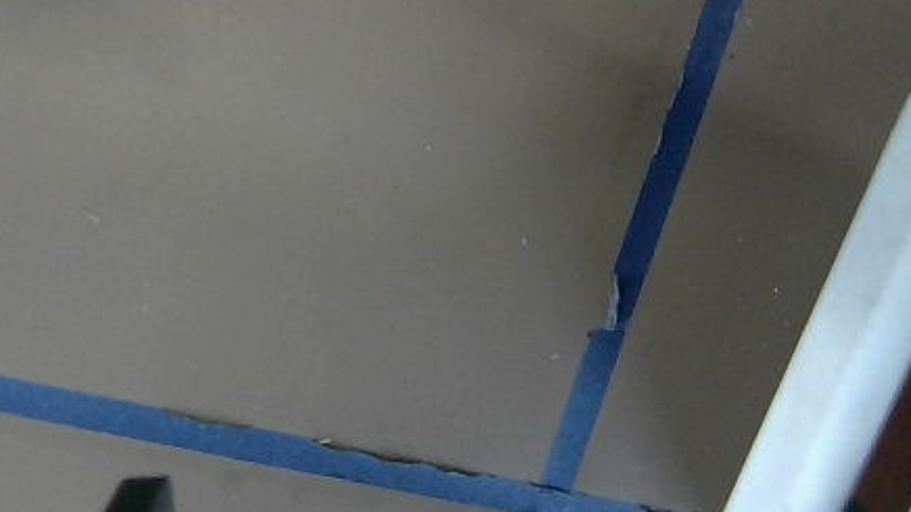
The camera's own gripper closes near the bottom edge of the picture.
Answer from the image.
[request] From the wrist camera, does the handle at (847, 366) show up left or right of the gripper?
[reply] Right.
